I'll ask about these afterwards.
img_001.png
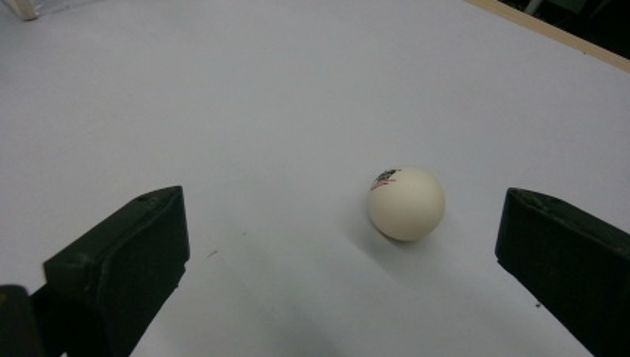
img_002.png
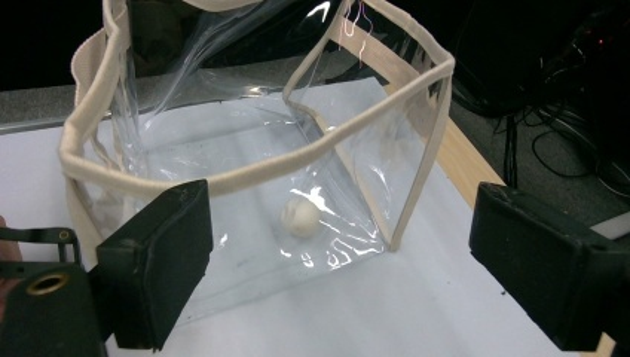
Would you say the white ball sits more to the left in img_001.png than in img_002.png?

no

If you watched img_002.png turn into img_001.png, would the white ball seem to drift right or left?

right

